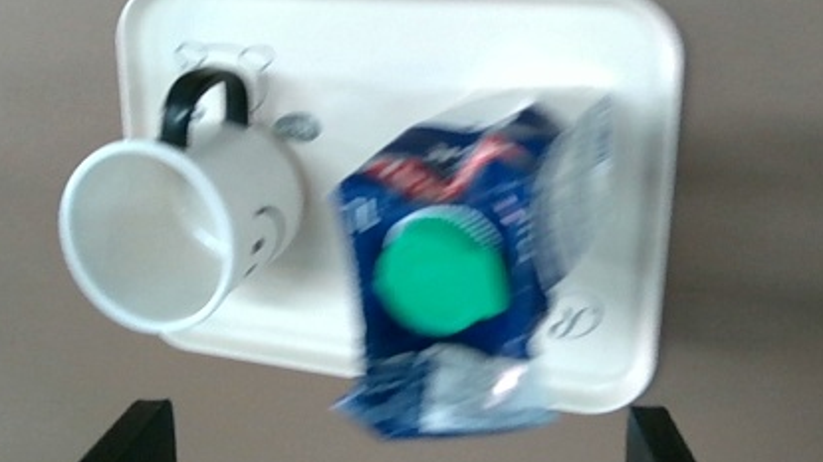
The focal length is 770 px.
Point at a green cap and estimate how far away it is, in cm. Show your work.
Position in the image: (439, 276)
Edge pixels: (415, 220), (463, 327)
Apparent span = √((463 - 415)² + (327 - 220)²) = 117 px
Actual span ≈ 3.1 cm
Depth = focal length × actual span / apparent span = 770 × 3.1 / 117 = 20.4 cm
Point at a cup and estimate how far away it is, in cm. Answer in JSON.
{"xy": [169, 223], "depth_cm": 42.8}
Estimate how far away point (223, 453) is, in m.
0.491
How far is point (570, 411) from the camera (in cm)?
40.9
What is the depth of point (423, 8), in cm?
39.2
